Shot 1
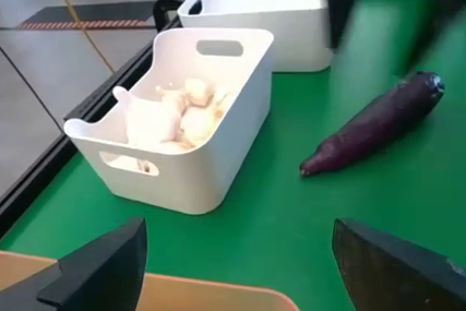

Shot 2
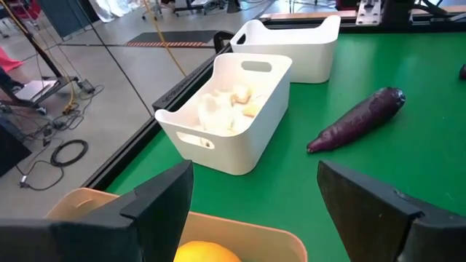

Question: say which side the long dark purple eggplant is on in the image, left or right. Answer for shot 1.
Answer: Right

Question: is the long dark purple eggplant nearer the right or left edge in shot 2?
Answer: Right

